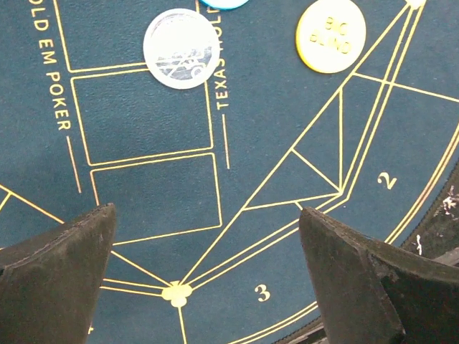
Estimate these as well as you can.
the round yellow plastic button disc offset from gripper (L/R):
8.7 centimeters right.
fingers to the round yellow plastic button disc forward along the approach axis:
13.4 centimeters.
